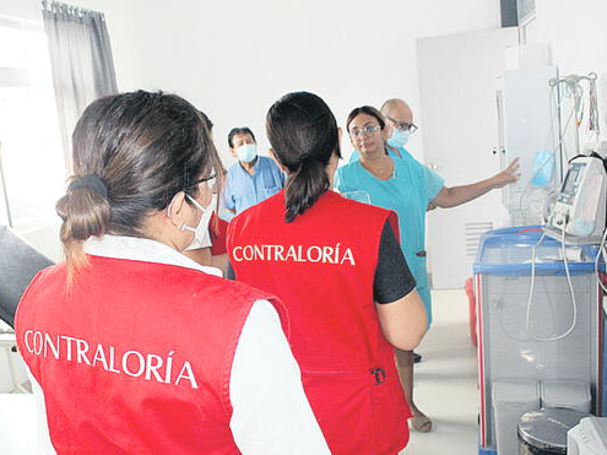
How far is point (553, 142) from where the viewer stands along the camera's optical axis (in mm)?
2985

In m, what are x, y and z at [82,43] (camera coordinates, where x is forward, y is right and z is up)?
(4.24, -1.63, 1.35)

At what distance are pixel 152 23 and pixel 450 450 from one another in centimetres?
433

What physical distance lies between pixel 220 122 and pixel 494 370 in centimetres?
368

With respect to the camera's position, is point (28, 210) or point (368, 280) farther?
point (28, 210)

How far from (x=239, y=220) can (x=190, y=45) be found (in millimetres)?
4067

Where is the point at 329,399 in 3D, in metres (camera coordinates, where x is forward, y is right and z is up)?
(1.34, 0.06, -0.39)

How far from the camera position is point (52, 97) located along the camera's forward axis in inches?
162

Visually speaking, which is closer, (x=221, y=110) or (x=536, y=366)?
(x=536, y=366)

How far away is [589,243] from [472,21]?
318cm

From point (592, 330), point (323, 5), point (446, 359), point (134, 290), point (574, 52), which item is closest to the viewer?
point (134, 290)

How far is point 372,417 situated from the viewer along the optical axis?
4.38 ft

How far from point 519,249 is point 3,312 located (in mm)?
1924

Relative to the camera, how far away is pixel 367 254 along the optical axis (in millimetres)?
1251

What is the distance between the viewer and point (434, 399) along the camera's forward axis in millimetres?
2855

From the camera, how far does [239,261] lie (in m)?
1.41

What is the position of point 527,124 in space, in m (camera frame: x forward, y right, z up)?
(2.99, 1.13, 0.52)

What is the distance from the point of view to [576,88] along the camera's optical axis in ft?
8.07

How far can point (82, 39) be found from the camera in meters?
4.24

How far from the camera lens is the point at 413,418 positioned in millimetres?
2609

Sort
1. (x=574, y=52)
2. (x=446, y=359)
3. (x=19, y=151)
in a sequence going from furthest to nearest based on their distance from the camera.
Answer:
1. (x=19, y=151)
2. (x=446, y=359)
3. (x=574, y=52)

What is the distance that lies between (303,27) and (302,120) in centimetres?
373

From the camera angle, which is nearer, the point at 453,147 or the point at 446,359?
the point at 446,359
